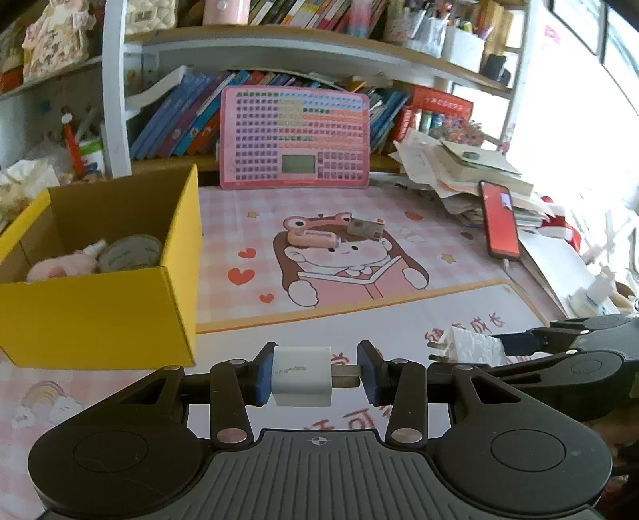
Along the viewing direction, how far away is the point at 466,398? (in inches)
2.8 inches

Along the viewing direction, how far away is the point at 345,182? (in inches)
24.0 inches

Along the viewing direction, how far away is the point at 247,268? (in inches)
14.7 inches

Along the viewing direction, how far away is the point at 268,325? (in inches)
12.0 inches

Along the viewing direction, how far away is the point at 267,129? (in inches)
21.0 inches

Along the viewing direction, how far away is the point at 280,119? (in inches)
21.1 inches

